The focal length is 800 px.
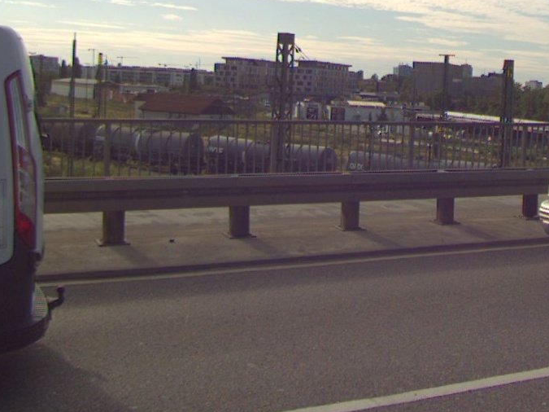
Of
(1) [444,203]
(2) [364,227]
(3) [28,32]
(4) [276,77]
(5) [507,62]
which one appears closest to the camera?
(3) [28,32]

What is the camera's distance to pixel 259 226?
8.92 meters

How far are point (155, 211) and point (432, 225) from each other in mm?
3230

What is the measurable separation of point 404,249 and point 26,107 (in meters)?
5.07

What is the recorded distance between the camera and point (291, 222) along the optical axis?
9190 millimetres

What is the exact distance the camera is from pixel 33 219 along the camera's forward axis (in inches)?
167

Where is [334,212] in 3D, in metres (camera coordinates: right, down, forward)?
(0.76, 0.07, 9.82)

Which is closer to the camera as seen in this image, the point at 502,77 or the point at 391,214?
the point at 391,214

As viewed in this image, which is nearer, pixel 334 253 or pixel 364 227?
pixel 334 253

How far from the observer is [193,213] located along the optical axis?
9.56m

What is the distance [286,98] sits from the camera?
23.0 meters

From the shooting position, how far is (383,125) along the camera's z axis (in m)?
12.4

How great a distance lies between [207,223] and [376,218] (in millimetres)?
1997

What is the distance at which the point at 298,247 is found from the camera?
27.2 ft

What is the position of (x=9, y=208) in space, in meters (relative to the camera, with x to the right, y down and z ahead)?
(-1.32, 0.00, 4.19)

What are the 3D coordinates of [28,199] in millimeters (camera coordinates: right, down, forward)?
(-1230, -43, 4222)

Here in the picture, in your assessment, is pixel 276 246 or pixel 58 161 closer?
pixel 58 161

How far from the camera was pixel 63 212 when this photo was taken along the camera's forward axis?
4483 millimetres

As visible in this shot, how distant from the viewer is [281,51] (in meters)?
22.5

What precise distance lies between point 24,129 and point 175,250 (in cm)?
391

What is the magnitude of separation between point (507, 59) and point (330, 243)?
30.6 metres

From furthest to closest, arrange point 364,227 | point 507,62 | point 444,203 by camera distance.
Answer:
point 507,62 → point 444,203 → point 364,227

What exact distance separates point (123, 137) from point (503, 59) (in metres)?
28.9
